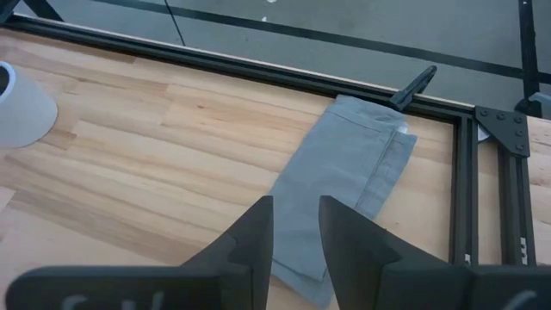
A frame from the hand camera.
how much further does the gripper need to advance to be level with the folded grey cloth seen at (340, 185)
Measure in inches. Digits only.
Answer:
8.5
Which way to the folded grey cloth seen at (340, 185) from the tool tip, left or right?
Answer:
right
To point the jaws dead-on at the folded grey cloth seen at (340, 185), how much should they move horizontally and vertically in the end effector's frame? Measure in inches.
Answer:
right 2.8; down 3.9
